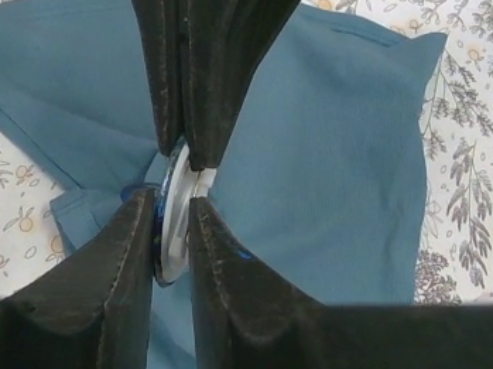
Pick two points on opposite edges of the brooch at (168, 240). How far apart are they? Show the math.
Physical size ≈ 2.9 cm
Edge pixels: (157, 280), (191, 168)
Apparent size = √((191 − 157)² + (280 − 168)²) = 117 px
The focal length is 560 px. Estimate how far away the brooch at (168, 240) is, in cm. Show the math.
Distance = focal length × physical size ÷ apparent size = 560 × 2.9 ÷ 117 = 13.9 cm
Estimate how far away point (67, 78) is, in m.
0.37
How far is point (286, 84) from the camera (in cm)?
39.9
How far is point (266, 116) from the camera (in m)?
0.39
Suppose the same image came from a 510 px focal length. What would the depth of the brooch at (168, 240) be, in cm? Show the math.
Distance = focal length × physical size ÷ apparent size = 510 × 2.9 ÷ 117 = 12.6 cm
